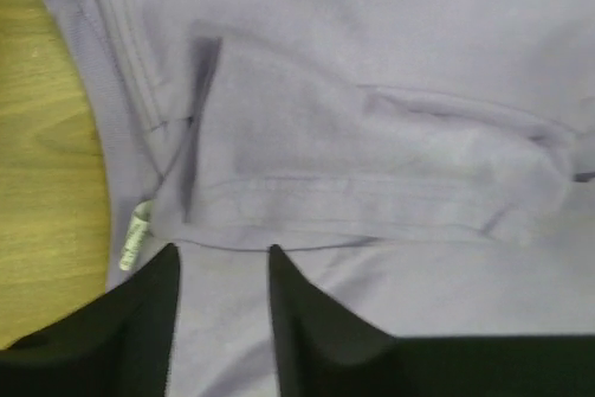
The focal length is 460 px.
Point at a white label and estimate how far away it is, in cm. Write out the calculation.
Location: (138, 222)
Edges: (125, 271), (146, 202)
Size in the image = sqrt((146 - 125)^2 + (271 - 202)^2) = 72 px
Physical size: about 3.3 cm
Distance from the camera = focal length * physical size / size in the image = 460 * 3.3 / 72 = 21.1 cm
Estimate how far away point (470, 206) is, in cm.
24.1
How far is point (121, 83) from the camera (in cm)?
19.8
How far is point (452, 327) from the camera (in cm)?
27.0
